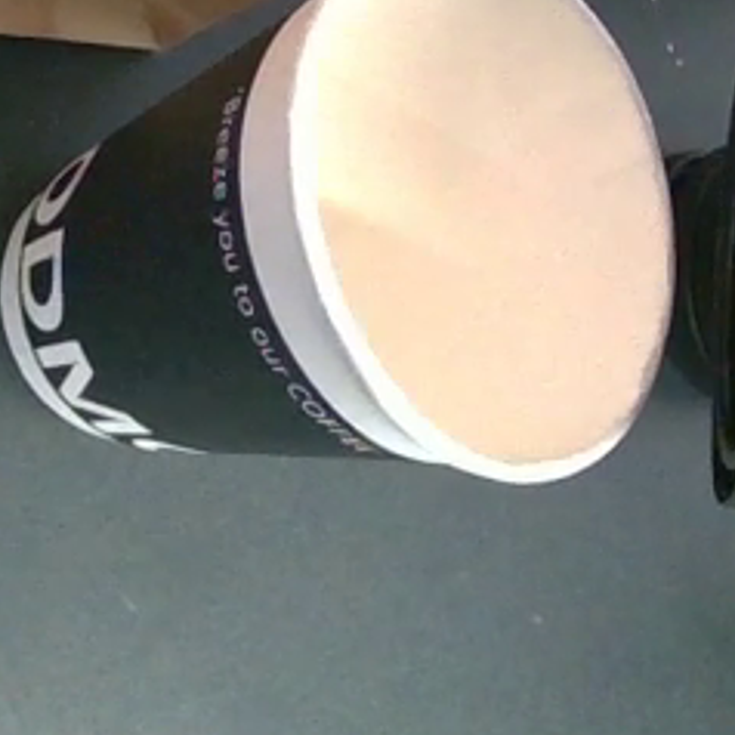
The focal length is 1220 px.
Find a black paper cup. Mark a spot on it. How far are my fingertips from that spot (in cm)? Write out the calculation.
Where the fingertips would meet: pixel (330, 634), depth ≈ 9.6 cm
Black paper cup: pixel (384, 239), depth ≈ 17.1 cm
Ahead = object depth - fingertip depth = 17.1 - 9.6 = 7.5 cm
Right of the fingertips ≈ 0.8 cm
Down from the fingertips ≈ -3.0 cm
Straight-line distance = √(ahead² + right² + down²) = √(7.5² + 0.8² + (-3.0)²) = 8.1 cm
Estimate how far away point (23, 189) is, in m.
0.26
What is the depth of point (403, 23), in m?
0.18
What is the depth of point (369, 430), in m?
0.18
